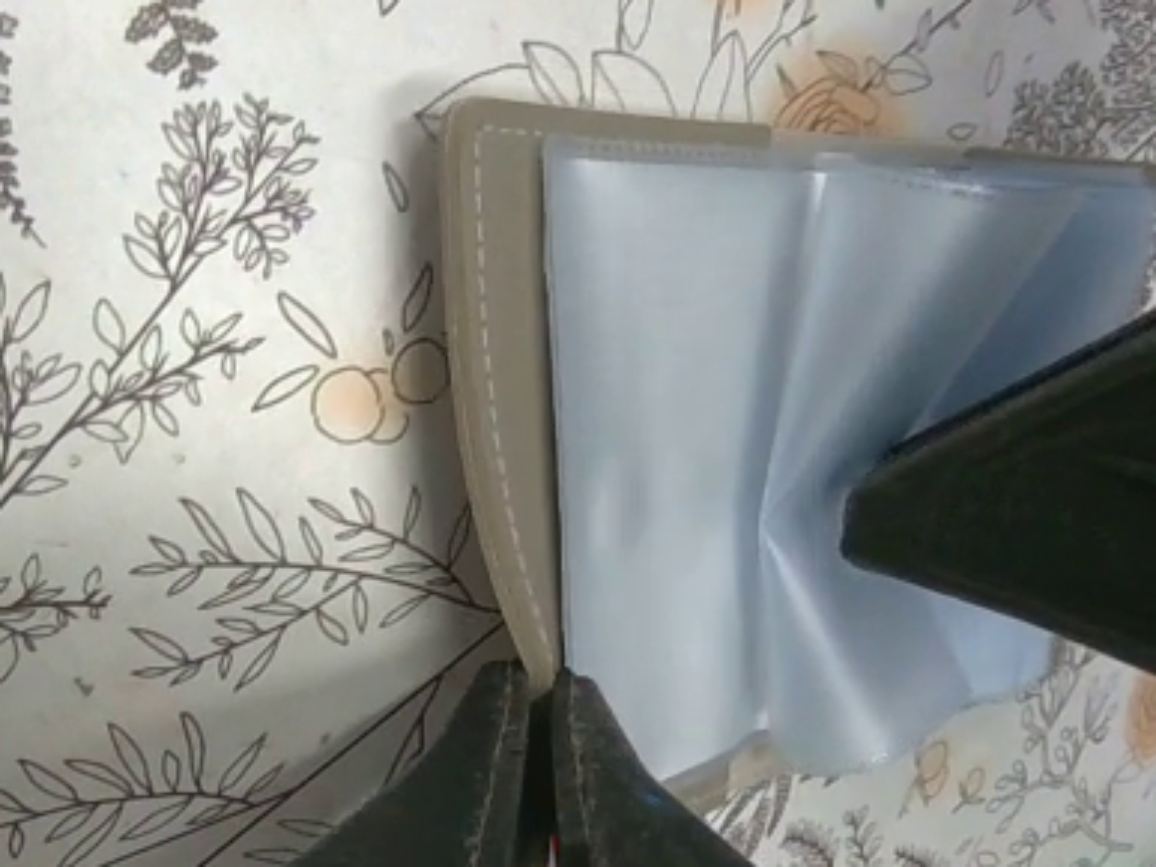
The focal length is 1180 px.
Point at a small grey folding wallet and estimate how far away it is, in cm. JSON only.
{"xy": [706, 315], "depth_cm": 16.2}
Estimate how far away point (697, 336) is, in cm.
16.2
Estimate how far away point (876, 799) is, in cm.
23.4
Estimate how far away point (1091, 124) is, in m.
0.221
